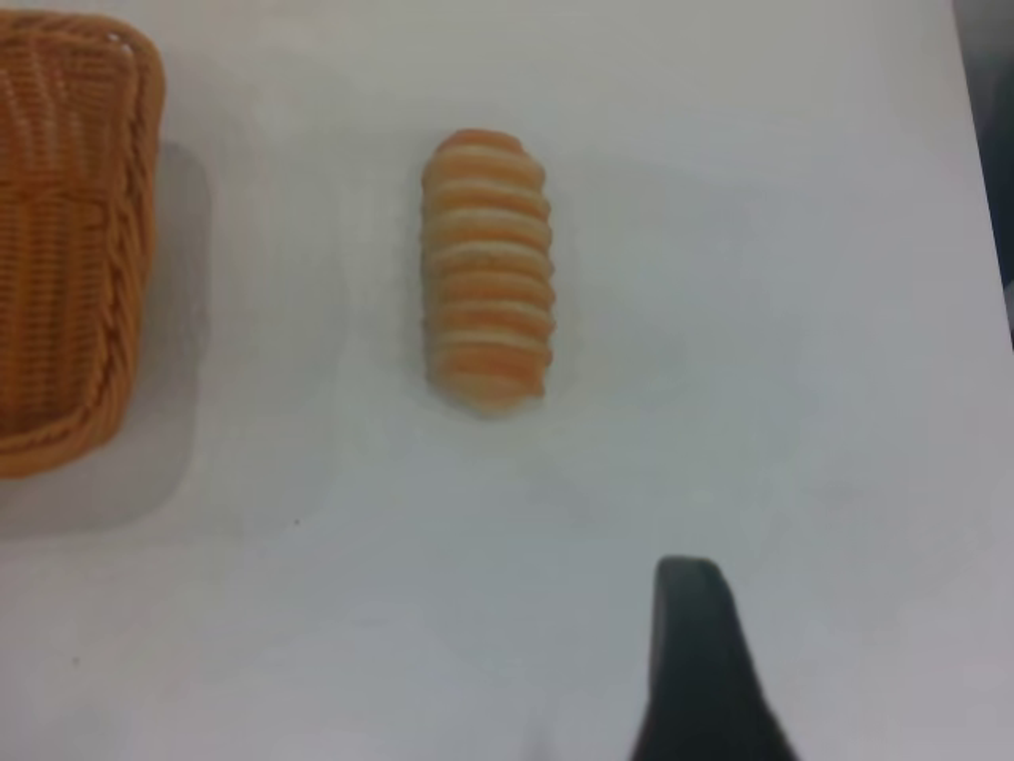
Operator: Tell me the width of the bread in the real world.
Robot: Around 6.2 cm, I'd say.
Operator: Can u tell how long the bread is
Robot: It's 14.4 cm long.
